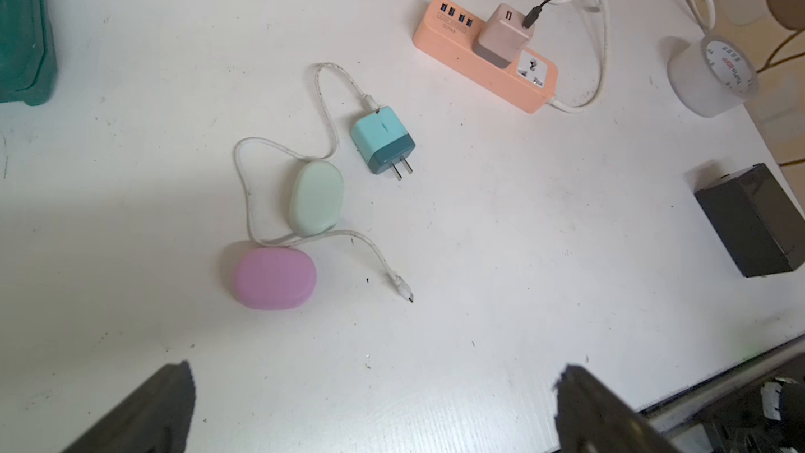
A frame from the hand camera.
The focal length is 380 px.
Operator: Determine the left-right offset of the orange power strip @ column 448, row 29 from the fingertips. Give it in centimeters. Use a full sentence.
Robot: To be in line with the orange power strip @ column 448, row 29, the fingertips should slide 7.8 centimeters to the right.
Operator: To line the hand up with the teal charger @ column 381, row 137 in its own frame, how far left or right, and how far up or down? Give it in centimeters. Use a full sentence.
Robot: To line the gripper up with the teal charger @ column 381, row 137 in its own frame, it should move 0.7 centimeters to the right and 3.3 centimeters down.
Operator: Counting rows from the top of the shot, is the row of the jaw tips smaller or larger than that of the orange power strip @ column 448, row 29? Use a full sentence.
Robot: The row number is larger for the jaw tips.
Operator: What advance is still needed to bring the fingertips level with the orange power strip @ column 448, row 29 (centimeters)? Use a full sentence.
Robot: Looking down the gripper's axis, the fingertips are behind the orange power strip @ column 448, row 29 by 34.3 centimeters.
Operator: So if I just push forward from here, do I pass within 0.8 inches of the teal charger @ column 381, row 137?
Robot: No
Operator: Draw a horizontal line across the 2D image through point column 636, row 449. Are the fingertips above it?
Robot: Yes.
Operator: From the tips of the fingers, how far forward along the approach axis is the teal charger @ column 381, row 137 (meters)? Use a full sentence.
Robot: In the pointing direction, the distance still to close between the jaws and the teal charger @ column 381, row 137 is 0.239 meters.
